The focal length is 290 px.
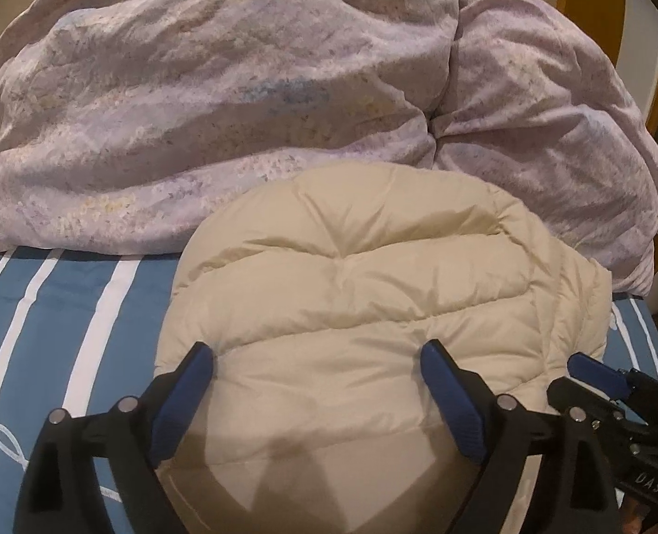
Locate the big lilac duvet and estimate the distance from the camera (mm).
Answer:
[226,97], 175 mm

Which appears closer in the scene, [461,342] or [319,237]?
[461,342]

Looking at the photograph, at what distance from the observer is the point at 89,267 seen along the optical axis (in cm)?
22.0

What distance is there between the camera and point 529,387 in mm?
99

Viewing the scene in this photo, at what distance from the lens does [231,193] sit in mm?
216

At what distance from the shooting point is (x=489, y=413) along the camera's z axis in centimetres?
6.6

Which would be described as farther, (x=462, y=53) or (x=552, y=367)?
(x=462, y=53)

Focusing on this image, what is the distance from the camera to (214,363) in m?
0.108

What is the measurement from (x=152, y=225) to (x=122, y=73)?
0.145m

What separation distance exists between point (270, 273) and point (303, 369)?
0.150 ft

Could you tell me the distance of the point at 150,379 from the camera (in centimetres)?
16.7

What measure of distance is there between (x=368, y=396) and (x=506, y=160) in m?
0.259

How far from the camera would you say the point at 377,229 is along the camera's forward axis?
0.138m

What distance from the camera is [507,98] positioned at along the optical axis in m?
0.187

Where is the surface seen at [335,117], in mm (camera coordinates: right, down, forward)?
(6, -119, 205)

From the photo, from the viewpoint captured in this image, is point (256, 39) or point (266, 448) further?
point (256, 39)

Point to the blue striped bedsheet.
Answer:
(64, 319)

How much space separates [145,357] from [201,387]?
12.8 centimetres

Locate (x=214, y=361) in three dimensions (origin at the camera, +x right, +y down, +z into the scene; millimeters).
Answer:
(-48, 40, 108)
